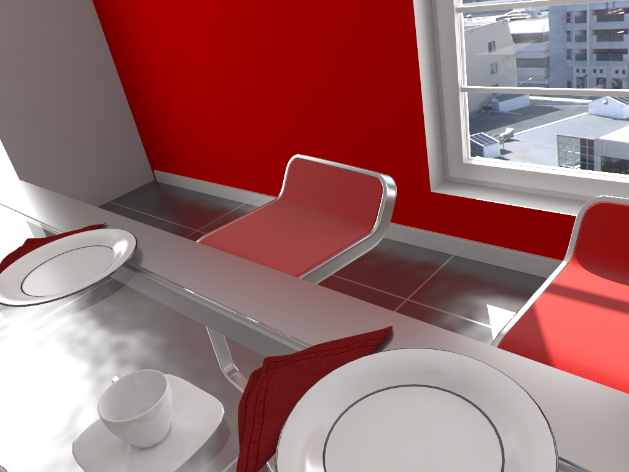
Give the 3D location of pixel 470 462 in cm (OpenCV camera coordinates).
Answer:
(12, 17, 42)

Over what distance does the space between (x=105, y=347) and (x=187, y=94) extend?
2989 mm

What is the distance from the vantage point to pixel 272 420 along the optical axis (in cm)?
49

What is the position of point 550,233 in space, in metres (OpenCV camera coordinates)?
(0.93, -0.01, 2.15)

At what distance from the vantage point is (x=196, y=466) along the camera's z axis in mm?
464

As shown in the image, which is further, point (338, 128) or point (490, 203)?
point (338, 128)

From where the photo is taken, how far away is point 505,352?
515mm

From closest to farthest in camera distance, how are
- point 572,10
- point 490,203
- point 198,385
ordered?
point 198,385 < point 572,10 < point 490,203

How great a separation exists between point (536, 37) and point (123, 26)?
2.64m

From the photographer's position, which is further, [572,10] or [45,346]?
[572,10]

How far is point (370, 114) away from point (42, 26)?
7.61 ft

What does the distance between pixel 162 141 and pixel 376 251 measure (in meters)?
1.98

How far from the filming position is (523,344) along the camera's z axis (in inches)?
34.9

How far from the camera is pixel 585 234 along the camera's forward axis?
1047mm

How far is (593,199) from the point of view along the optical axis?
1.04 metres

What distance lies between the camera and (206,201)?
3.65 m

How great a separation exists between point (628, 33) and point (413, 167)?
96cm

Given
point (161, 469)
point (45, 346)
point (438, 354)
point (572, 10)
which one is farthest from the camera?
point (572, 10)

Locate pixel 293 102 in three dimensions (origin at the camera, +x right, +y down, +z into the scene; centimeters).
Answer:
(-11, -68, 279)

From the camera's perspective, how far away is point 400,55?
7.32ft

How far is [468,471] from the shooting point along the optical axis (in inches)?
16.1

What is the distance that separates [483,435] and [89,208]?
34.5 inches

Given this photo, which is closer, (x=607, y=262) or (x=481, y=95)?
(x=607, y=262)
